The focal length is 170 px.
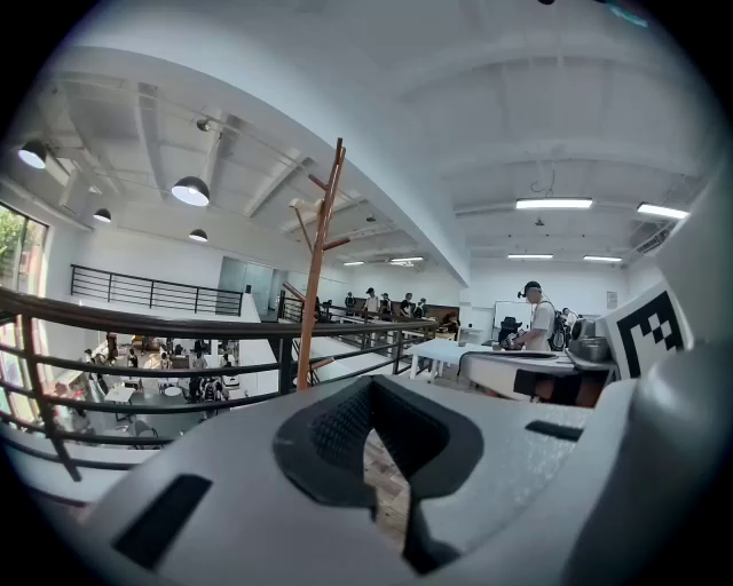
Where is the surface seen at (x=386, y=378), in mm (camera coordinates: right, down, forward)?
(12, 54, 102)

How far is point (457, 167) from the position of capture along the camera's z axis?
238.9cm

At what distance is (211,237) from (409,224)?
19.820 feet

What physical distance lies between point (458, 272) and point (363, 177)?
3675 millimetres

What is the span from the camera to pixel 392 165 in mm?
1575

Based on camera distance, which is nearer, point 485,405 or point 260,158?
point 485,405

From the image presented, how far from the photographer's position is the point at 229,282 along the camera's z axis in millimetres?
5152

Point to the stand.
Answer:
(318, 275)

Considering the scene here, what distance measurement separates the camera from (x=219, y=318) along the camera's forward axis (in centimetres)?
443.3

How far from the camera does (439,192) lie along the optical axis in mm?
2749

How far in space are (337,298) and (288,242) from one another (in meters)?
3.05

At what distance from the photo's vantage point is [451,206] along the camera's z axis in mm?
3438

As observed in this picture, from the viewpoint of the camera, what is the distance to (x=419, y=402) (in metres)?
0.07

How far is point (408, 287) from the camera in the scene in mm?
6797

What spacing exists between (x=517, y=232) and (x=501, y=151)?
9.704 ft

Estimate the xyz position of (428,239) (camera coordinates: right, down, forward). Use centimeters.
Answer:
(90.6, -77.7, 244.6)

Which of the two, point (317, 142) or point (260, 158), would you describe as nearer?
point (317, 142)

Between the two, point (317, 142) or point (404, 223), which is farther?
point (404, 223)
